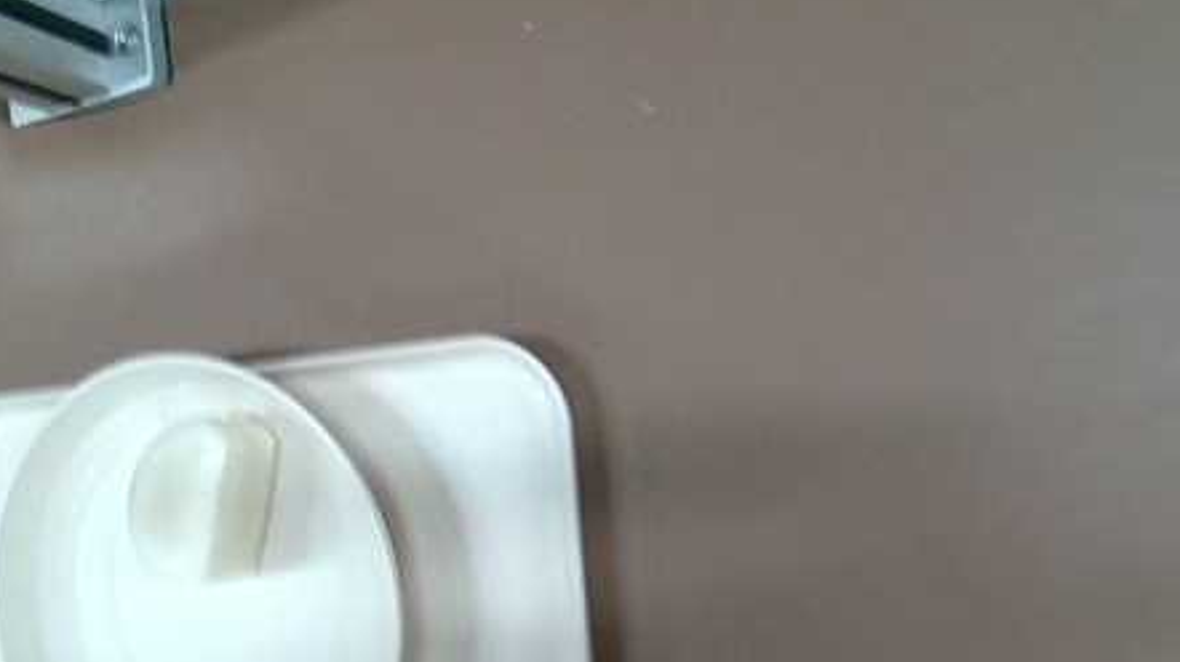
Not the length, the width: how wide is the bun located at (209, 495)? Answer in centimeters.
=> 5.1 cm
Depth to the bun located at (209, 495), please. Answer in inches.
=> 14.7 in
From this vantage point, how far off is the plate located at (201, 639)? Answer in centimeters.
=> 42.7 cm
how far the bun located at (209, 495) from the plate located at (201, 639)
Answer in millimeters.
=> 85 mm
